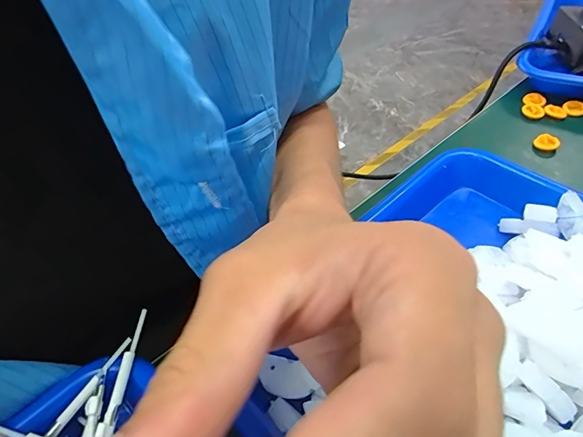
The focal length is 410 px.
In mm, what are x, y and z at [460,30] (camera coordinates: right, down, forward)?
(809, -902, 1920)

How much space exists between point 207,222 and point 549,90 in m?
0.358

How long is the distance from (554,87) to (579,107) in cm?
3.0

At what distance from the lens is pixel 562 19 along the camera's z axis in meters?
0.409

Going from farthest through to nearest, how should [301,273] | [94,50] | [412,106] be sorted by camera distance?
[412,106] > [94,50] > [301,273]

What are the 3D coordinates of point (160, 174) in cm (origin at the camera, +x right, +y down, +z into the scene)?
(-5.2, -1.7, 16.6)

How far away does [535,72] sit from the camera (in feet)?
1.222

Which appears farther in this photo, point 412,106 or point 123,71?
point 412,106

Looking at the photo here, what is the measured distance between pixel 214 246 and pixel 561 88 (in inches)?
13.95

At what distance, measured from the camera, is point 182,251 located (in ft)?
0.736

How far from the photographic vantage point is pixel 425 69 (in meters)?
1.689

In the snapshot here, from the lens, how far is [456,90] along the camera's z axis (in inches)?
60.70

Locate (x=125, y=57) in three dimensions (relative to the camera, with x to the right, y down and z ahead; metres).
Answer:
(-0.050, -0.049, 0.129)

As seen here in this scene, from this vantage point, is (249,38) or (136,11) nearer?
(136,11)

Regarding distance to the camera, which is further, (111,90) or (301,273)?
(111,90)

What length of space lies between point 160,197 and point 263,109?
0.067 m

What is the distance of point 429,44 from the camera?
1873mm

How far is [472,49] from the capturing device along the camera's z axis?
180.9cm

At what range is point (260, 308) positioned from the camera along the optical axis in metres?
0.100

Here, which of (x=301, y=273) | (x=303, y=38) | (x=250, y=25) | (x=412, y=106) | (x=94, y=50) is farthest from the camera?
(x=412, y=106)

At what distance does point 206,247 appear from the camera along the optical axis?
8.97 inches

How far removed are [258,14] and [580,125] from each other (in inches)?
12.76

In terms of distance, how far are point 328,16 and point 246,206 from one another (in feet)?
0.425
